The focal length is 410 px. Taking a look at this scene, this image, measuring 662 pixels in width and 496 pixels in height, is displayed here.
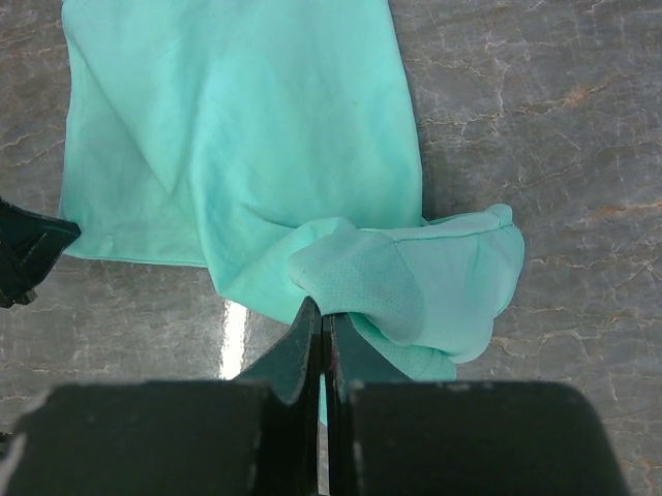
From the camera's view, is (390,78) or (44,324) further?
(44,324)

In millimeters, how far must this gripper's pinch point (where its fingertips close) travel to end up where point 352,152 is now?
216

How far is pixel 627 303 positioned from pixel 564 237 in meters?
0.07

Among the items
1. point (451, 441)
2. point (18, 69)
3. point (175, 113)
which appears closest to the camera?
point (451, 441)

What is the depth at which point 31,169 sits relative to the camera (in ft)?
1.25

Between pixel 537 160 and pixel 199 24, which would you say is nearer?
pixel 537 160

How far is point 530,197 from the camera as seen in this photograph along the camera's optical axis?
337mm

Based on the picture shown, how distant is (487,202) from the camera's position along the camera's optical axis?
0.34m

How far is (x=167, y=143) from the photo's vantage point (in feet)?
1.18

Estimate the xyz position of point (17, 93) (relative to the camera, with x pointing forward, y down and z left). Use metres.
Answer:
(0.384, -0.149, 0.299)

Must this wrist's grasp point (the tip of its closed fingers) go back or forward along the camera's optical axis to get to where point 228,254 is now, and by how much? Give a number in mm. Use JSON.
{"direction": "forward", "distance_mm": 183}

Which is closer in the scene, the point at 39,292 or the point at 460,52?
the point at 460,52

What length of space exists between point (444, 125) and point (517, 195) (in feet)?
0.28

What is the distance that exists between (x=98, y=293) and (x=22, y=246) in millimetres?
86

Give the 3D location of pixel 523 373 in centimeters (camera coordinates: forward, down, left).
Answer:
(33.6, 10.4, -16.3)

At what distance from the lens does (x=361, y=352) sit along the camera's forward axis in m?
0.09

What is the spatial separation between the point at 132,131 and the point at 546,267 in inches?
15.04

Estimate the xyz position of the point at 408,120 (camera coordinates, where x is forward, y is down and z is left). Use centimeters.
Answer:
(33.6, -10.7, -6.6)

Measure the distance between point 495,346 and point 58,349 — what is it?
0.40 metres

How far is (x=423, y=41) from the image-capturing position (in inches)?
13.67

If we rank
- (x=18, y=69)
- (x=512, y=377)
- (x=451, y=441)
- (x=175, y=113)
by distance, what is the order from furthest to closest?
(x=18, y=69), (x=175, y=113), (x=512, y=377), (x=451, y=441)

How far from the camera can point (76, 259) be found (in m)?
0.38

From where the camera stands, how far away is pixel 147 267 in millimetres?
369

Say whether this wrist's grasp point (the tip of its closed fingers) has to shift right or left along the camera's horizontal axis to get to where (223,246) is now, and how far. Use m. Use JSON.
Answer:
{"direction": "left", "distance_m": 0.084}

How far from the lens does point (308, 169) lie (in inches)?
13.41

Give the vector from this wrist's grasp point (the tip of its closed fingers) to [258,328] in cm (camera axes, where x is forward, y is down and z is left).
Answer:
(20.9, 4.9, 6.1)
